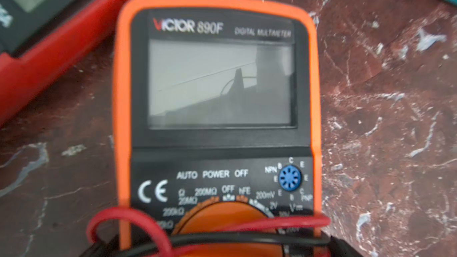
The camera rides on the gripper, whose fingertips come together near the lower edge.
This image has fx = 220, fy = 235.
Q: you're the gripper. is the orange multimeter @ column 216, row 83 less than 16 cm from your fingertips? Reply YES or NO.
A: YES
